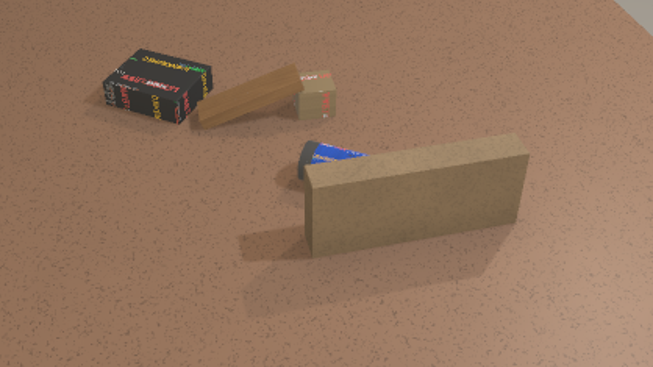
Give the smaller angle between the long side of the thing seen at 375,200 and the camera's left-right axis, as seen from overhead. 14 degrees
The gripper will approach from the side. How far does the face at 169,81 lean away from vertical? 90 degrees
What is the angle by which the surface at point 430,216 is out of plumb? 0 degrees
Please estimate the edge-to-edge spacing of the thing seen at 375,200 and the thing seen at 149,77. 257 mm
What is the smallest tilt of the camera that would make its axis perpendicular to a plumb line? 42 degrees
